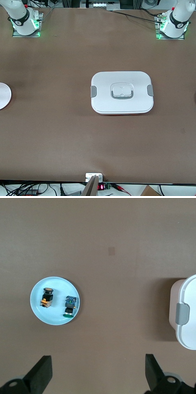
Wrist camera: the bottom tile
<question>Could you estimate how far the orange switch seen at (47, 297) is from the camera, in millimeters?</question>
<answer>568 mm</answer>
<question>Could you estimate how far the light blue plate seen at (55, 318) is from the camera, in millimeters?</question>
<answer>616 mm</answer>
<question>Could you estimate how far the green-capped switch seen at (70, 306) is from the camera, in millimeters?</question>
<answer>583 mm</answer>
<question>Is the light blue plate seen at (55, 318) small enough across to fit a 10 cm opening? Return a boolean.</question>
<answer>false</answer>
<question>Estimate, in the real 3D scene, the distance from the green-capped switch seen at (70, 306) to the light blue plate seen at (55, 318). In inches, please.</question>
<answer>3.5 in</answer>
